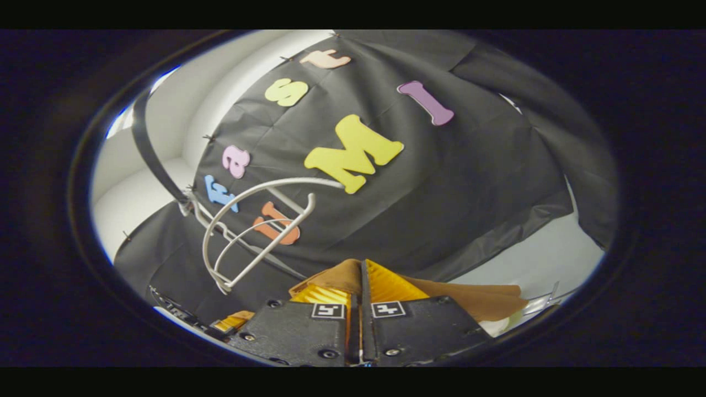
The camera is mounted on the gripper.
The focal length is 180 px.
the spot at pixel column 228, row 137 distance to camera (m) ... 0.64
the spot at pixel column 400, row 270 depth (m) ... 0.76
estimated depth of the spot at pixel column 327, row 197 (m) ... 0.69
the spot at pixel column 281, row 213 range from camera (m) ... 0.71
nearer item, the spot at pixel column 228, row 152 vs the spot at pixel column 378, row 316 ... spot at pixel column 378, row 316
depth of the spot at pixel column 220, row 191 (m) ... 0.68
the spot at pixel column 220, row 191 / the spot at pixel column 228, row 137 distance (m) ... 0.31
